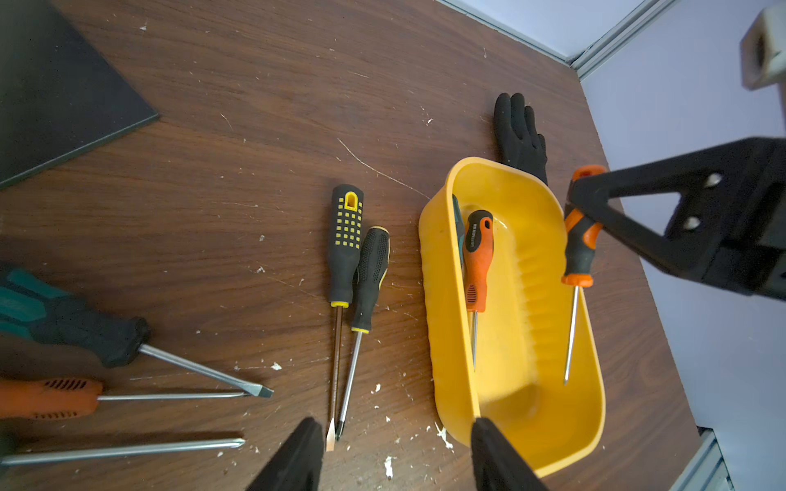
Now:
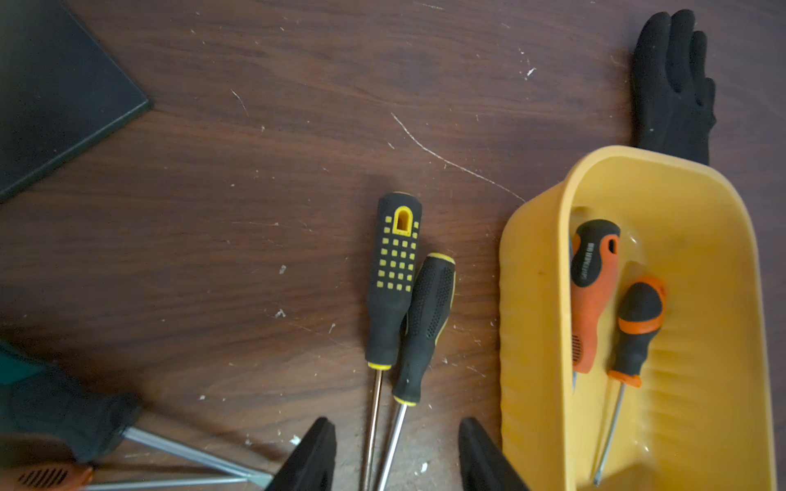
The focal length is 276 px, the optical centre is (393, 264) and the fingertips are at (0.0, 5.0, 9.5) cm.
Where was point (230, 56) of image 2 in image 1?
[219, 91]
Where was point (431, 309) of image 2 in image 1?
[375, 261]
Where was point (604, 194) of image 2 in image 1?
[481, 194]
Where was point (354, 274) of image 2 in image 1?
[316, 243]
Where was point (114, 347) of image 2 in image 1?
[123, 291]
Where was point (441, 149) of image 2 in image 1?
[373, 164]
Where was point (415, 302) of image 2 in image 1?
[363, 258]
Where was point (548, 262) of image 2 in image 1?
[444, 225]
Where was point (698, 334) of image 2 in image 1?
[548, 283]
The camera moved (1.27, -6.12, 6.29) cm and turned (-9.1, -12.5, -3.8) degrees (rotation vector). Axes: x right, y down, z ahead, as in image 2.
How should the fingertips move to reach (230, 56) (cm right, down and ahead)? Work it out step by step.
In image 1: (219, 91)
Lens distortion: small
Corrected for the turn = (219, 91) rotated by (9.1, 12.5, 3.8) degrees = (292, 36)
Parallax in x = 292 - 230 = 62 px
Pixels from centre = 292 - 393 = -101 px
Depth = (focal length · move right - pixels from centre · move ahead) / parallax = (276 · 1.27 - (-101) · 6.29) / 62 = (350.52 - (-635.29)) / 62 = 985.81 / 62 = 15.9 cm
Right of the camera ≈ -9.4 cm
Down from the camera ≈ -11.3 cm
Offset = (right, down, depth) - fingertips = (-9.4, -11.3, 15.9) - (0.0, 5.0, 9.5) = (-9.4, -16.3, 6.4) cm
Would closing now pinch that exact spot? no
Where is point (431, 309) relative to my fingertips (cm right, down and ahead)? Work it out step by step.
In image 1: (375, 261)
Lens distortion: small
Corrected for the turn = (375, 261) rotated by (9.1, 12.5, 3.8) degrees = (438, 217)
Parallax in y = 217 - 309 = -92 px
Pixels from centre = 217 - 264 = -47 px
Depth = (focal length · move down - pixels from centre · move ahead) / parallax = (276 · (-6.12) - (-47) · 6.29) / (-92) = (-1689.12 - (-295.63)) / (-92) = -1393.49 / (-92) = 15.1 cm
Right of the camera ≈ 2.1 cm
Down from the camera ≈ 2.3 cm
Offset = (right, down, depth) - fingertips = (2.1, 2.3, 15.1) - (0.0, 5.0, 9.5) = (2.1, -2.7, 5.6) cm
Would closing now pinch that exact spot? no
